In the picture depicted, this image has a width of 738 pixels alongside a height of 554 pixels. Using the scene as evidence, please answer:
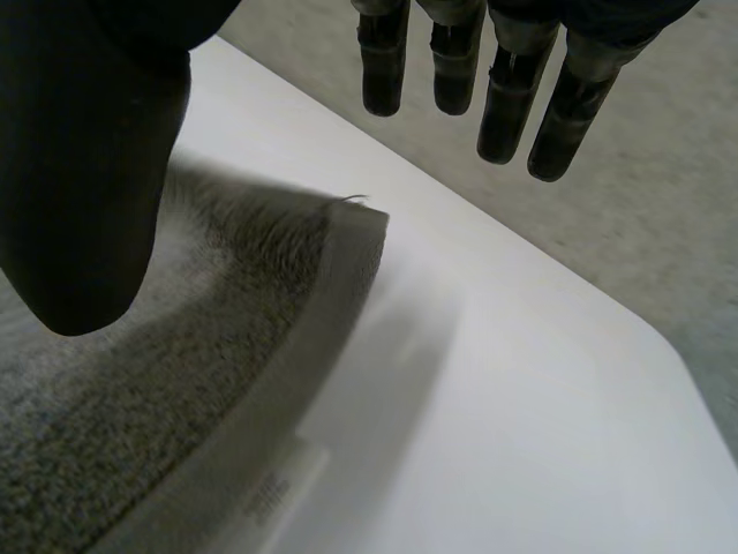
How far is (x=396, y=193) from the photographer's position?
1.450 feet

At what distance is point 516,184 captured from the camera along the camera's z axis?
0.485m

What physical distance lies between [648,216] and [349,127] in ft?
1.065

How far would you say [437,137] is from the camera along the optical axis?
493 mm

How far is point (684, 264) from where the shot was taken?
45.9 cm

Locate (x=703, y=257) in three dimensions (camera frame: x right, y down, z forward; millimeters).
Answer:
(340, -15, 451)

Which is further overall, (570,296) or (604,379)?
(570,296)

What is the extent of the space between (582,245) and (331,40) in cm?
35.0

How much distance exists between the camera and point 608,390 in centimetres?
33.1

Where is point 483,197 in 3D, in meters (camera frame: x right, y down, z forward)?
(0.131, -0.083, 0.501)

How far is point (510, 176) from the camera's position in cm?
48.4

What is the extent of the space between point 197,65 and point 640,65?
1.356 ft

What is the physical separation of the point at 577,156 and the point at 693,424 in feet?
0.857

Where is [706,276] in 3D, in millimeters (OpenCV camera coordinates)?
(347, 3, 457)

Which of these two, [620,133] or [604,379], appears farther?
[620,133]

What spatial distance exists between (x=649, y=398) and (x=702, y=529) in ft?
0.356

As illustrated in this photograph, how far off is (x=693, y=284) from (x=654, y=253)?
51 mm

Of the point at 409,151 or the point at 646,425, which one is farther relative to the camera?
the point at 409,151

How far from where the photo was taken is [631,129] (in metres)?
0.431

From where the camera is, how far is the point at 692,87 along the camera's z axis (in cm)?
40.4

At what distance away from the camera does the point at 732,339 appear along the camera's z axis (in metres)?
0.470
